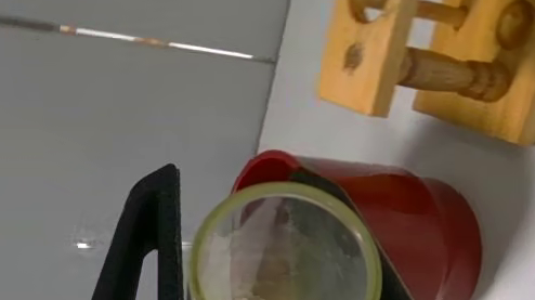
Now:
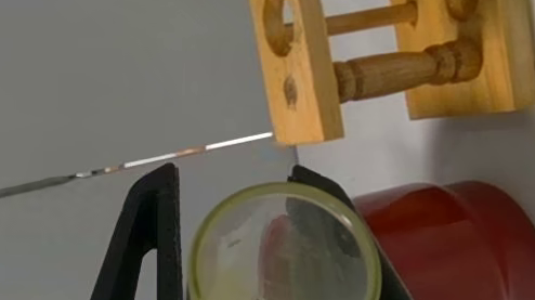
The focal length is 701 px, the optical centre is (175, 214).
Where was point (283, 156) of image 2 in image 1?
[253, 76]
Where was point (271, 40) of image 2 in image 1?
[352, 1]
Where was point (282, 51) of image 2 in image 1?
[360, 16]
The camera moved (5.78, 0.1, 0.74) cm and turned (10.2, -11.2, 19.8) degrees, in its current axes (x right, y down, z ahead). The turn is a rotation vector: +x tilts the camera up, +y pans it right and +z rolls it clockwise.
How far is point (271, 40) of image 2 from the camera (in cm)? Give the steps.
Same point in image 1: (352, 1)
Lens distortion: small
With the camera's turn undone = (352, 1) rotated by (-10.2, 11.2, -19.8) degrees = (428, 50)
Parallax in x = 428 - 271 = 157 px
Pixels from centre = 428 - 175 = 253 px
Depth = (focal length * move right - pixels from centre * move ahead) / parallax = (701 * 5.78 - 253 * 0.74) / 157 = (4051.78 - 187.22) / 157 = 3864.56 / 157 = 24.6 cm
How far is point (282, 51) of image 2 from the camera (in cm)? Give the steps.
Same point in image 1: (360, 16)
Lens distortion: small
With the camera's turn undone = (360, 16) rotated by (-10.2, 11.2, -19.8) degrees = (442, 60)
Parallax in x = 442 - 282 = 160 px
Pixels from centre = 442 - 175 = 267 px
Depth = (focal length * move right - pixels from centre * move ahead) / parallax = (701 * 5.78 - 267 * 0.74) / 160 = (4051.78 - 197.58) / 160 = 3854.2 / 160 = 24.1 cm
